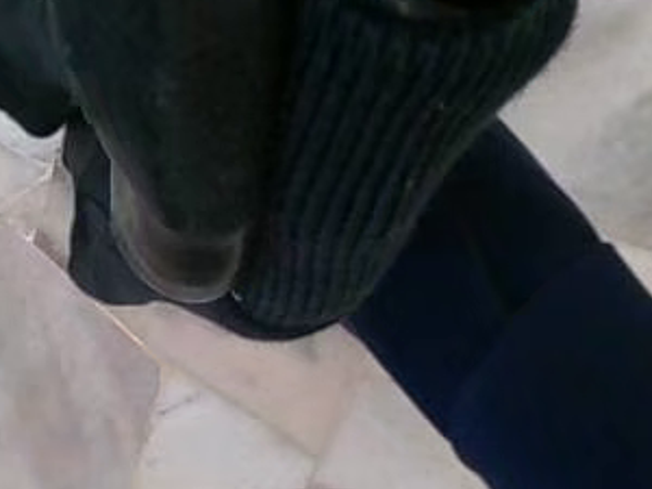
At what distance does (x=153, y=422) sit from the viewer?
767mm

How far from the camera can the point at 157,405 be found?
0.761 m

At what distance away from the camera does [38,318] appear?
711 mm

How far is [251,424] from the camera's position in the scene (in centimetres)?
78.7

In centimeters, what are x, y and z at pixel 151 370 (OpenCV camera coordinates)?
(-15.4, 11.1, 74.9)

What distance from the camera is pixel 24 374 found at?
726 millimetres

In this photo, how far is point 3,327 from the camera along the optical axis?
27.87 inches

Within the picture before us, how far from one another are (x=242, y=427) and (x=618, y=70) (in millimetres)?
434

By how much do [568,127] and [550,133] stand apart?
1.5 cm

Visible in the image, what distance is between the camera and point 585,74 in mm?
729

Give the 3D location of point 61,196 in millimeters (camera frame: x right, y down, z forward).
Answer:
(-210, -38, 681)

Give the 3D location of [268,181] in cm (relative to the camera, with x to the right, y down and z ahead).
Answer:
(-0.5, -0.5, 6.9)

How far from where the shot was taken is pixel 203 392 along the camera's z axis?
766 mm

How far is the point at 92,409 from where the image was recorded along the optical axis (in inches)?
29.55

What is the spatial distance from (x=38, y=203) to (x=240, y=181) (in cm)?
65.0
